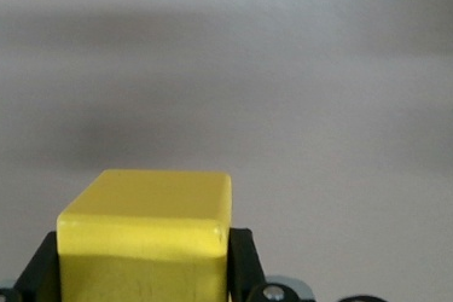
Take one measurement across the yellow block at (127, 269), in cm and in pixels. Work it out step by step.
True span ~ 5.0 cm
Endpoints: (61, 269), (226, 269)
Span in pixels = 226 - 61 = 165 px
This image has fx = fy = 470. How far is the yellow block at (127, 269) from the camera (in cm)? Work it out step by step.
Depth = focal length * true span / span in pixels = 470 * 5.0 / 165 = 14.2 cm
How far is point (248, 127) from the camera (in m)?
0.362
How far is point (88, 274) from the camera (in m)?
0.139
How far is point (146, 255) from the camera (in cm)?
13.7
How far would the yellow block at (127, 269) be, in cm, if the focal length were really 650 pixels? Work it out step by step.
Depth = focal length * true span / span in pixels = 650 * 5.0 / 165 = 19.7 cm
